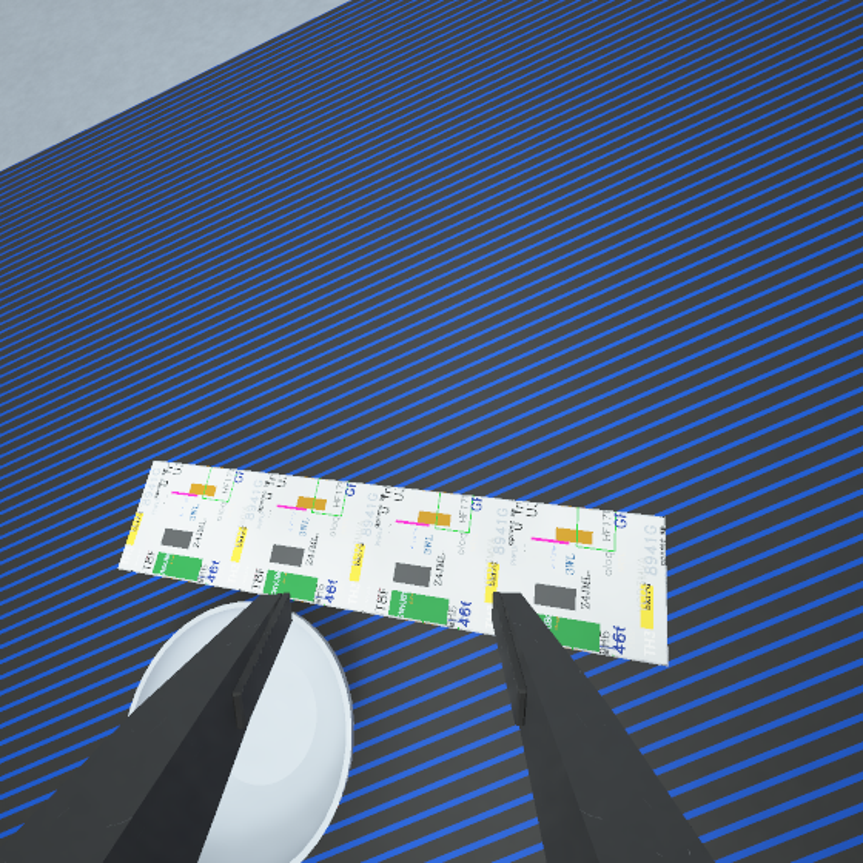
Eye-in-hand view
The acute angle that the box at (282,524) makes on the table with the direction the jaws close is 8 degrees.
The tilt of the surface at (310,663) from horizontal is 29 degrees.
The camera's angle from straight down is 21 degrees.
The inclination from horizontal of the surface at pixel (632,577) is 0 degrees.
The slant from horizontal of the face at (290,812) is 34 degrees.
